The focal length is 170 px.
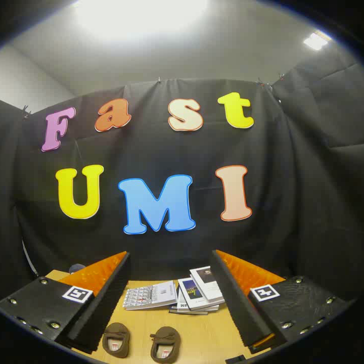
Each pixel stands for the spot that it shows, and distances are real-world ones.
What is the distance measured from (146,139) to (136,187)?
0.283 meters

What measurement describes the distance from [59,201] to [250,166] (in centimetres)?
108.3

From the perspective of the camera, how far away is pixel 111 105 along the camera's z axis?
863 mm

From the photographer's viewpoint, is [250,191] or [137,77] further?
[137,77]

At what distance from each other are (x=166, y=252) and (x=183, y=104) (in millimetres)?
910

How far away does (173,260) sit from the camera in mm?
738

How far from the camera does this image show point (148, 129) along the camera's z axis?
0.821 m

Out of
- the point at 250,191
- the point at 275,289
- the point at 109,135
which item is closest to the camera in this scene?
the point at 275,289

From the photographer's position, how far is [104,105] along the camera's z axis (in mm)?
862

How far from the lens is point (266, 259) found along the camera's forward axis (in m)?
0.661

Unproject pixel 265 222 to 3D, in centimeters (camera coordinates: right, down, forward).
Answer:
(40.4, 22.2, 70.9)

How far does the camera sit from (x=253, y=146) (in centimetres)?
77.2

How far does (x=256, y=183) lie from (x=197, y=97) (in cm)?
63.8

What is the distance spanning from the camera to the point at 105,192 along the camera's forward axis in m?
0.784

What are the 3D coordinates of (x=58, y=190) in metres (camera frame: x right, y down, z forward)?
(-0.740, 0.053, 0.792)

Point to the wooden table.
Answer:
(197, 336)

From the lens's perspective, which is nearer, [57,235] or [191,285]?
[191,285]

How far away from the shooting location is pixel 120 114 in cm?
84.8
